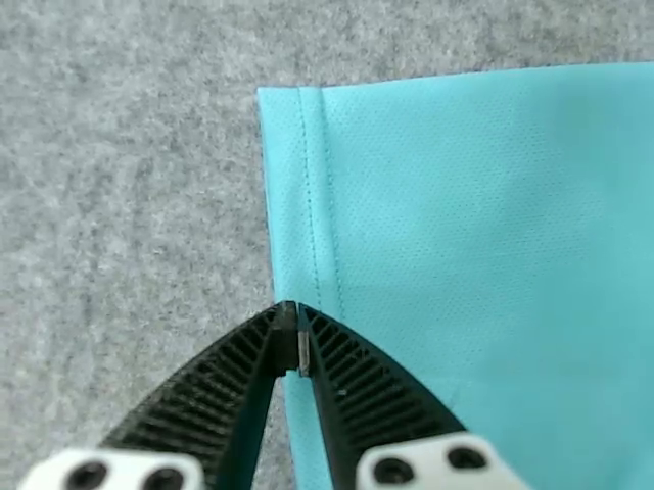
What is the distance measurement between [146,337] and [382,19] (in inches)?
4.94

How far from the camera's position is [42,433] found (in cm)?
14.4

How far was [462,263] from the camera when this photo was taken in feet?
0.461

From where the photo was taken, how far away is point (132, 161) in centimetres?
14.6

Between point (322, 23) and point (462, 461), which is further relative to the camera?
point (322, 23)

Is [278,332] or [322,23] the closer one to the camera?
[278,332]

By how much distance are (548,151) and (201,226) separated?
0.356ft

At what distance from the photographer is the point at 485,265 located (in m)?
0.140

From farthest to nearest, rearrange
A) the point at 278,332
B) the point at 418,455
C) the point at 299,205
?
the point at 299,205
the point at 278,332
the point at 418,455

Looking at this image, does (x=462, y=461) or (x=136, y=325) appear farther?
(x=136, y=325)

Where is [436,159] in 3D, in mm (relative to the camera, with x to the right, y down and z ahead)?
(37, -24, 141)

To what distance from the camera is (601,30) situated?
153mm

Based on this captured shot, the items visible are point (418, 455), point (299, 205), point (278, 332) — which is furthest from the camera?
point (299, 205)

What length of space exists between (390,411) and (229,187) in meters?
0.088

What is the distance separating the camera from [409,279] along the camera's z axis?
5.51 inches

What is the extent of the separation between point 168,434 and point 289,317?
45mm

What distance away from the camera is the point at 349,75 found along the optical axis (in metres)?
0.149

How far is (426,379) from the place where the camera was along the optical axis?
0.456ft

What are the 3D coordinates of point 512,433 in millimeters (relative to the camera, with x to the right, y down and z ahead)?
(58, 57, 138)

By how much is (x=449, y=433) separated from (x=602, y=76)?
0.125 metres

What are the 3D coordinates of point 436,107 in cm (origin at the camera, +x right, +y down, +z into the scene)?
(3.7, -4.0, 14.2)

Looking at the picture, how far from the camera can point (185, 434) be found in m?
0.081

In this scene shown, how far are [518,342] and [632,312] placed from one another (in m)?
0.035
